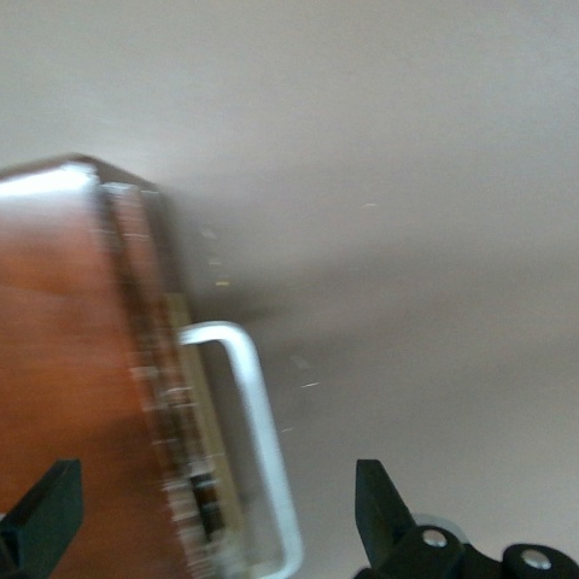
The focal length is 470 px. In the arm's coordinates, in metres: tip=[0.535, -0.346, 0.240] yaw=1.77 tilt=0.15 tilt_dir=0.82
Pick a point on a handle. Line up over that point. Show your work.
Handle: at (240, 349)
Going straight down, the gripper lands at: (211, 308)
Error right in the image ≈ 0.017 m
Error up in the image ≈ 0.002 m
Image right, in the arm's axes = (cos(yaw), sin(yaw)) = (cos(1.77), sin(1.77)) = (-0.198, 0.980)
Image up, in the arm's axes = (-sin(yaw), cos(yaw)) = (-0.980, -0.198)
Move = error right × image right + error up × image up = 0.017 × (-0.198, 0.980) + 0.002 × (-0.980, -0.198) = (-0.005, 0.016) m
New position = tip + move = (0.535, -0.346) + (-0.005, 0.016) = (0.530, -0.330) m
Distance to move = √((-0.005)² + 0.016²) = 0.017 m
Already lined up (within 0.02 m)? 0.017 < 0.02, so yes
